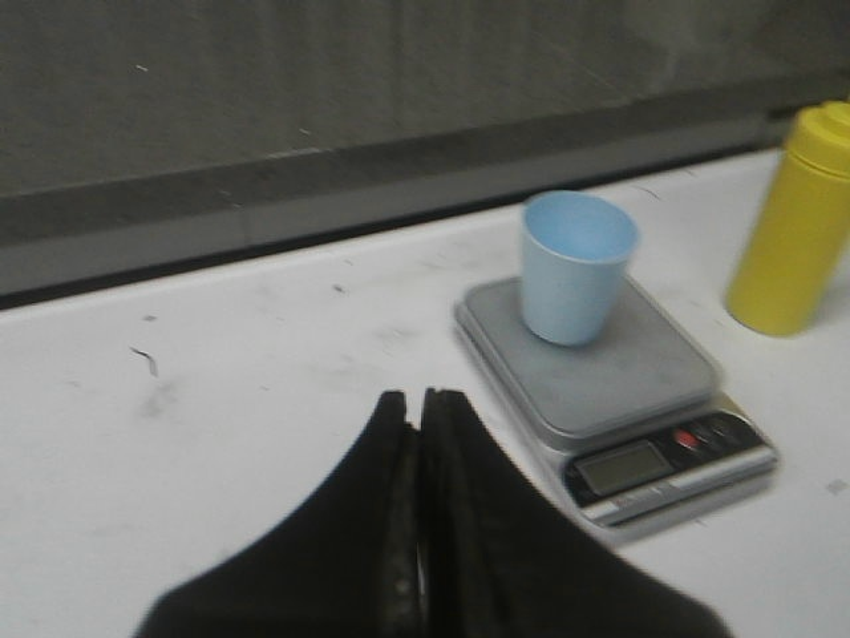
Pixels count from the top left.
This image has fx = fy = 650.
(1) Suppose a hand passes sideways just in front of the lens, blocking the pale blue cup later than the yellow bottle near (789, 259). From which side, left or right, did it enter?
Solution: right
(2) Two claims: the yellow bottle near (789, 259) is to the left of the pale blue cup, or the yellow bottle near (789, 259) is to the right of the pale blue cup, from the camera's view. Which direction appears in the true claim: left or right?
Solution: right
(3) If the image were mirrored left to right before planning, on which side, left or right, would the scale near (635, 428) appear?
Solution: left
